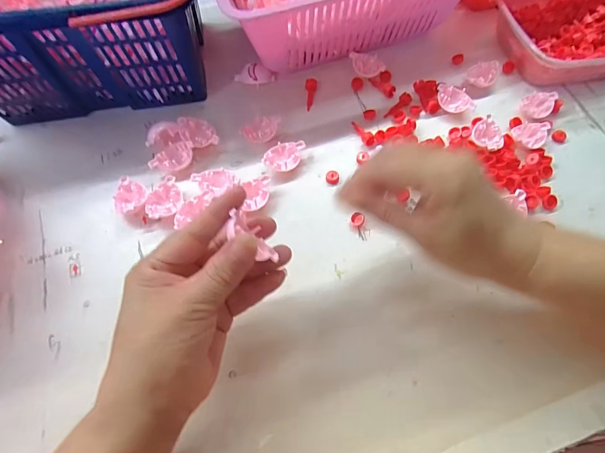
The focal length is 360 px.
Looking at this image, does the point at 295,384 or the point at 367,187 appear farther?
the point at 295,384

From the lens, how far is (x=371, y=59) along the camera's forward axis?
0.38 meters

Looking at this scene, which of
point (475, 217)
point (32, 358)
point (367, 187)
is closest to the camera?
point (475, 217)

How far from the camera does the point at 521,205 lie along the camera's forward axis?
290 mm

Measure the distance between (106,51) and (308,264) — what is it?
243 millimetres

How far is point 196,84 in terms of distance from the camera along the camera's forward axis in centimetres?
35.8

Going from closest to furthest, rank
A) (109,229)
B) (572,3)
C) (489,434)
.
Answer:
(489,434) → (109,229) → (572,3)

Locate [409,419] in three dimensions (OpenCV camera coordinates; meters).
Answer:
(0.075, 0.134, 0.241)

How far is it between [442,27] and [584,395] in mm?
388

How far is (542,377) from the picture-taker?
0.785ft

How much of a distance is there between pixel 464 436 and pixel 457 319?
7.8 centimetres

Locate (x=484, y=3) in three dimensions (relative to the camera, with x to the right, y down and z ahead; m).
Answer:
(0.204, -0.250, 0.382)

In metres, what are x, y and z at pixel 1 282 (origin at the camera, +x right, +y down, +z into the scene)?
(-0.231, 0.043, 0.296)

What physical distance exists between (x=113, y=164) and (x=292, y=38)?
0.675ft

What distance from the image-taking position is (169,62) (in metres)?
0.33

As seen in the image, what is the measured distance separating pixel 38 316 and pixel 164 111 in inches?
8.34

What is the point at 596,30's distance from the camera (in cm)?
35.8

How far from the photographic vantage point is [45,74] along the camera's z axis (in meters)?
0.33

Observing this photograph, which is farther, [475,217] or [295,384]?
[295,384]

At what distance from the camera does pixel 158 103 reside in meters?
0.37

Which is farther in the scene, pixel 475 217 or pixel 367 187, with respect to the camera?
pixel 367 187

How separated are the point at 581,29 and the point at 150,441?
53.1 cm

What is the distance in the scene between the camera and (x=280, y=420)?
25.0 centimetres
